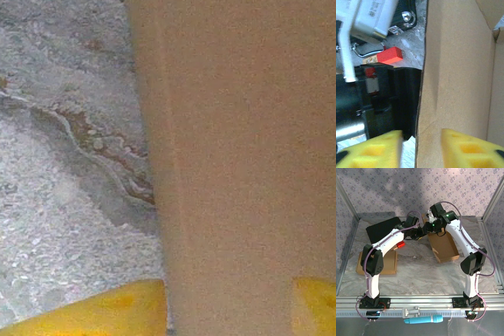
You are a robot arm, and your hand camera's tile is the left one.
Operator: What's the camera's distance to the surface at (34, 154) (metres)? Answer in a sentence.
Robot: Its depth is about 0.226 metres.
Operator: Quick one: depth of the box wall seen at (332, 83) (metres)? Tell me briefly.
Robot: 0.087 metres.
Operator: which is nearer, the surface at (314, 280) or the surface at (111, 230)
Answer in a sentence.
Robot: The closer one is the surface at (314, 280).
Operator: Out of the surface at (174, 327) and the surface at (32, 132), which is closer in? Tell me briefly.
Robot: Looks like the surface at (32, 132).
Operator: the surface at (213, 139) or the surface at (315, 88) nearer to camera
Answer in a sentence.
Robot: The surface at (315, 88) sits closer.
